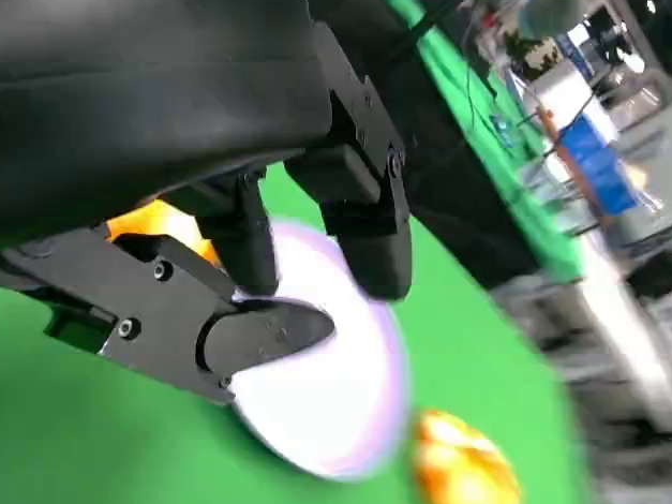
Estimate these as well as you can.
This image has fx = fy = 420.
hey which is further back, the spot at pixel (x=529, y=275) or the plate at pixel (x=334, y=401)
The spot at pixel (x=529, y=275).
Estimate the distance between the camera and the spot at pixel (x=540, y=241). (in centimeters)
94.1 cm.
Using depth, how far is the plate at pixel (x=334, y=401) from the spot at pixel (x=509, y=347)? (in centimeters)
40.8 cm.
Work out how far the spot at pixel (x=501, y=246) is from the camera's viewpoint. (in centimeters)
98.2 cm.
What depth would a depth sensor at the camera report for the spot at pixel (x=547, y=160)? (in centimeters)
89.7 cm.
What's the as-the-crow-flies distance from the spot at pixel (x=529, y=275) to the spot at pixel (x=540, y=241)? (in centimeters)
10.2 cm.
